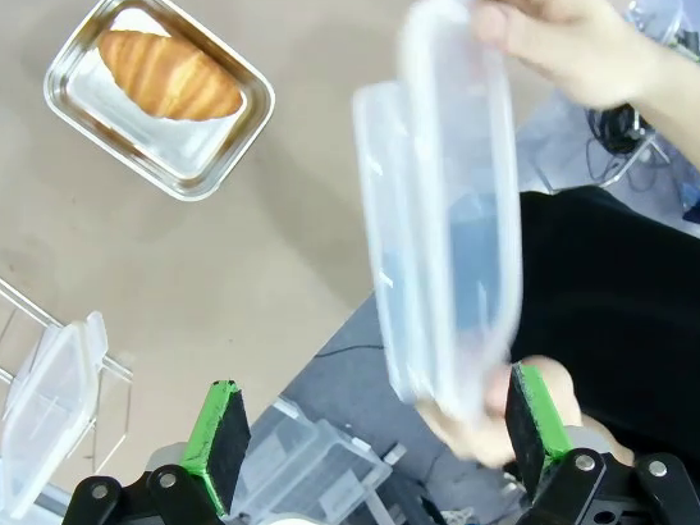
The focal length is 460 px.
Query: Which is closer to where the photo was taken from, point (475, 514) or point (161, 199)?
Result: point (161, 199)
Query: Compare the depth of point (303, 137) and point (238, 95). Which is farther?
Result: point (303, 137)
Query: Depth reading at point (35, 63), in cm?
Result: 32.9 cm
Query: What is the Euclidean distance between point (238, 95) and point (13, 456), in cm?
Result: 41.0 cm
Query: For this image, is point (202, 295) less than 20 cm away from the camera? Return a boolean.
Result: false
